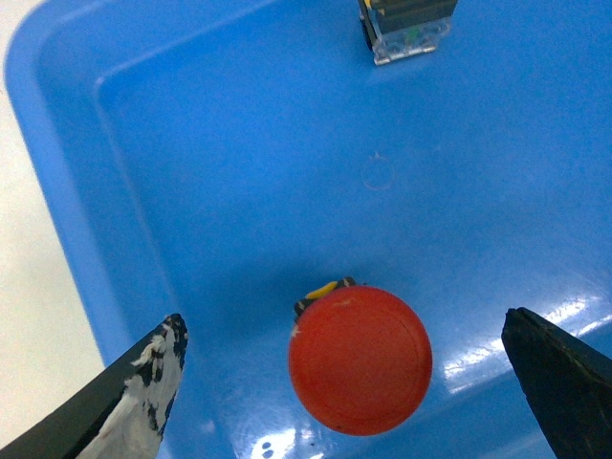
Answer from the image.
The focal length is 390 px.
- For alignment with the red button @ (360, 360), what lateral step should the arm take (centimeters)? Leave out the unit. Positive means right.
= +0.3
